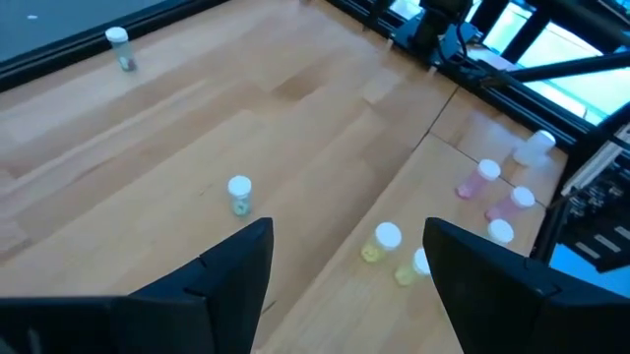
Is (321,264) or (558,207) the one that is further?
(558,207)

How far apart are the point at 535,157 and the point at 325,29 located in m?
0.471

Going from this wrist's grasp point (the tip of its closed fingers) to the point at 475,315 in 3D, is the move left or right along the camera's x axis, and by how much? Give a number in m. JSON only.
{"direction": "right", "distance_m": 0.027}

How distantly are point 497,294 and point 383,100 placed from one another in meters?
0.547

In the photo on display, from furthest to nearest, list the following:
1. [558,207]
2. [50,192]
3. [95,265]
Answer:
1. [558,207]
2. [50,192]
3. [95,265]

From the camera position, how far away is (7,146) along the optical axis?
0.407 meters

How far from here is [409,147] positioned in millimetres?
530

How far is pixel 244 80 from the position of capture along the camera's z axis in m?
0.546

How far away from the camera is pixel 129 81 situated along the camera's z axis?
1.642 feet

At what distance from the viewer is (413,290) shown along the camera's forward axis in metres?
0.357

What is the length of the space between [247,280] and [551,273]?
0.068m

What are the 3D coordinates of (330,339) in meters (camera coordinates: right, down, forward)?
(0.012, 0.159, 0.315)

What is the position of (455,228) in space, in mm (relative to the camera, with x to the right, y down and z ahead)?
(40, 14, 91)

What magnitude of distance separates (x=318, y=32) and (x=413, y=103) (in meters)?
0.249

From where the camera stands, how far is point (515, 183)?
0.532m

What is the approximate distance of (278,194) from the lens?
0.442 meters

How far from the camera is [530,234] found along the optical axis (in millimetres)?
424

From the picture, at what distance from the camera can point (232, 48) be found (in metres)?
0.584

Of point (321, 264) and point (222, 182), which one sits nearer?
point (321, 264)

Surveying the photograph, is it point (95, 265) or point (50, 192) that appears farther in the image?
point (50, 192)

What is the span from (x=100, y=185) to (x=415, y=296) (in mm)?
409

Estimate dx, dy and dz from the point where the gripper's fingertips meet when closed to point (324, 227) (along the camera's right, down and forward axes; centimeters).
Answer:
(-0.2, 4.5, 31.8)

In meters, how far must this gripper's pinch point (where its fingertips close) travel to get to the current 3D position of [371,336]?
0.260

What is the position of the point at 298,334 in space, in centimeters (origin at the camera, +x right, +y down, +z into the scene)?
(-1.9, 15.3, 31.2)

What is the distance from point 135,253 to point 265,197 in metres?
0.168

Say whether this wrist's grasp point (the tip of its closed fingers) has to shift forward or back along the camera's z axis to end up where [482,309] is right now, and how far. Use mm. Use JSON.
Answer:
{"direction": "back", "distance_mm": 38}

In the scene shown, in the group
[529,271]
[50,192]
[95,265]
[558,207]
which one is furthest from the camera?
[558,207]
